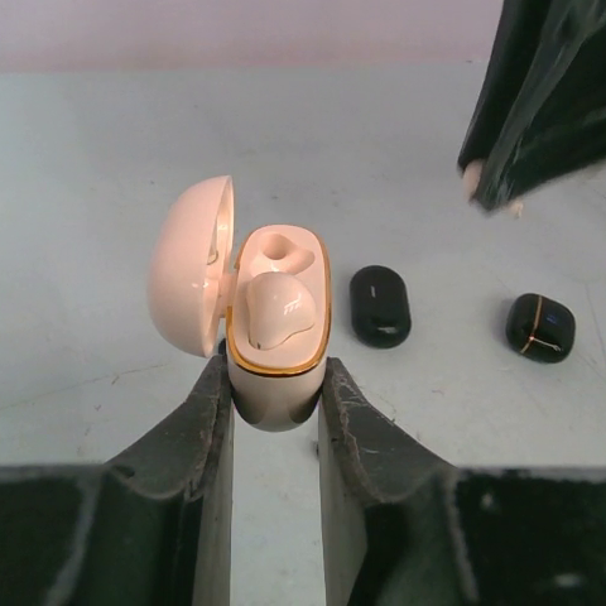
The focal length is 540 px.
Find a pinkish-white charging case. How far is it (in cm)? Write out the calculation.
Position in the image: (268, 296)
Opposite edges: (169, 214), (323, 371)
Apparent span = √((323 − 169)² + (371 − 214)²) = 220 px
True span ≈ 4.8 cm
Depth = focal length × true span / apparent span = 540 × 4.8 / 220 = 11.8 cm
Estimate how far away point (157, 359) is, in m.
0.32
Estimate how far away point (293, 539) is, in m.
0.26
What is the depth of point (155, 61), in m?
0.59
